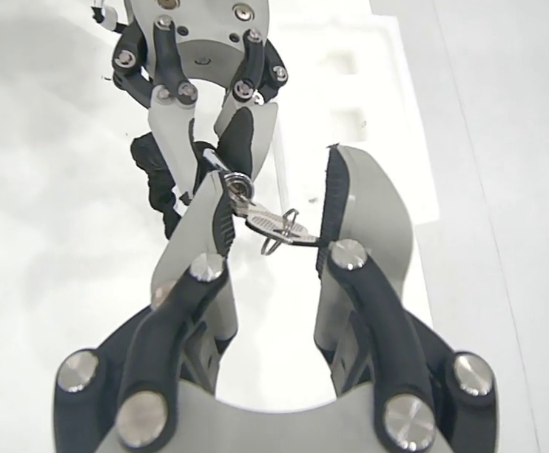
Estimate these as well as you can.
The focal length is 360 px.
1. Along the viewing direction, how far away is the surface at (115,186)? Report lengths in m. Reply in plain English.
In this image, the depth of the surface at (115,186) is roughly 0.423 m.
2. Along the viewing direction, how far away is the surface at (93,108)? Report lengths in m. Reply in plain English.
In this image, the depth of the surface at (93,108) is roughly 0.422 m.
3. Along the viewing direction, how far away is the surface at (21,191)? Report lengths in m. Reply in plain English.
In this image, the depth of the surface at (21,191) is roughly 0.402 m.
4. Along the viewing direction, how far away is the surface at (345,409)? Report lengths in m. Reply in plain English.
In this image, the depth of the surface at (345,409) is roughly 0.065 m.
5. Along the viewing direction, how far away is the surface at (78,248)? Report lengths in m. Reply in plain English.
In this image, the depth of the surface at (78,248) is roughly 0.412 m.
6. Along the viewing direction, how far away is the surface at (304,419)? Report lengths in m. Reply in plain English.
In this image, the depth of the surface at (304,419) is roughly 0.064 m.
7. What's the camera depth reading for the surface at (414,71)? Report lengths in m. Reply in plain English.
From where the picture was taken, the surface at (414,71) is about 1.232 m away.
